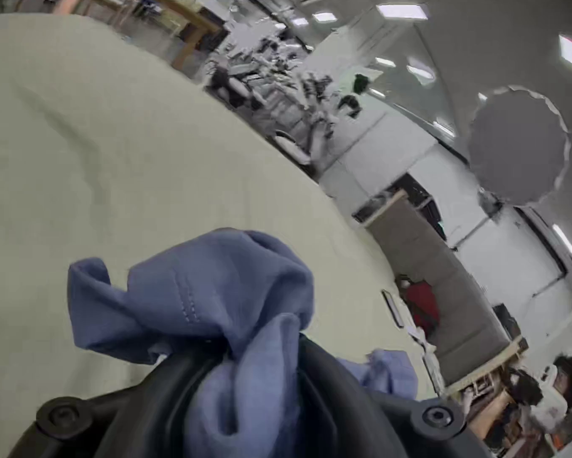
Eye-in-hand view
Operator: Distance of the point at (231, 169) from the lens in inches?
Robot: about 21.5 inches
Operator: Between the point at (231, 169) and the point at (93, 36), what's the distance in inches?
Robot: about 27.3 inches
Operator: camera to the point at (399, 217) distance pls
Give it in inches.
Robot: about 56.6 inches
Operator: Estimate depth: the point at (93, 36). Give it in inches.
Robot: about 16.7 inches
